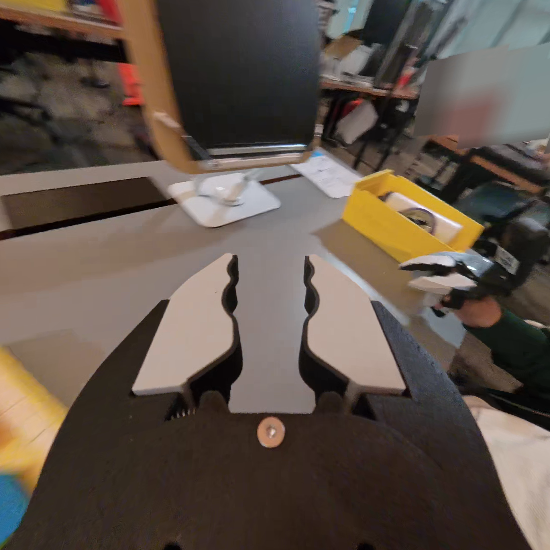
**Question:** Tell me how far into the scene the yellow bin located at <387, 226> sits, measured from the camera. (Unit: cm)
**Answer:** 54.3

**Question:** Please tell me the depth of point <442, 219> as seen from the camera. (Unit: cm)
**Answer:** 58.1

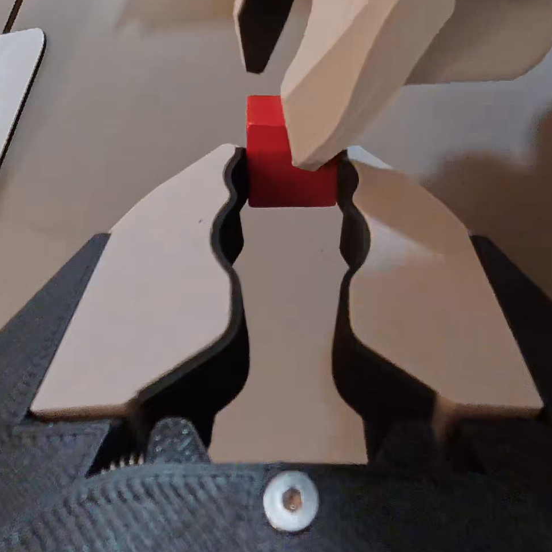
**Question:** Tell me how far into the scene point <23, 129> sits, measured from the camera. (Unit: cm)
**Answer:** 39.5

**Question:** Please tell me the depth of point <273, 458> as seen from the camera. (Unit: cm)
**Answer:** 20.5

